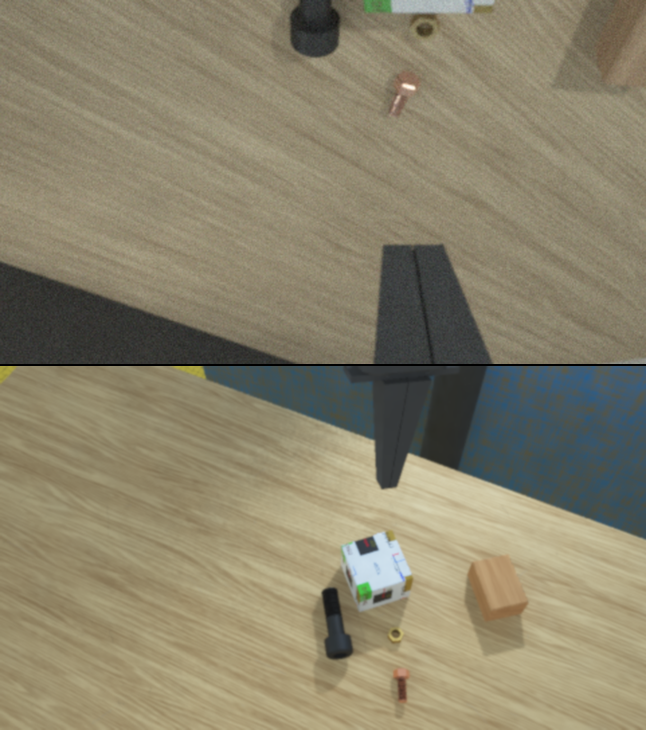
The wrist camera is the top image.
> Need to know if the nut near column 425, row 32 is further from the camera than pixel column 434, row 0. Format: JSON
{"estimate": true}
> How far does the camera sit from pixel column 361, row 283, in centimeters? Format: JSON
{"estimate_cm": 64.2}
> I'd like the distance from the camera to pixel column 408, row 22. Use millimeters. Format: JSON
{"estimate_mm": 307}
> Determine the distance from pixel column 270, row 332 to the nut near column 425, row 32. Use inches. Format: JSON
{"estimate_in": 26.7}
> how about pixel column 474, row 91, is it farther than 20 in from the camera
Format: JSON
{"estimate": false}
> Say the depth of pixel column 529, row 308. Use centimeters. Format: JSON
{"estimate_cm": 62.1}
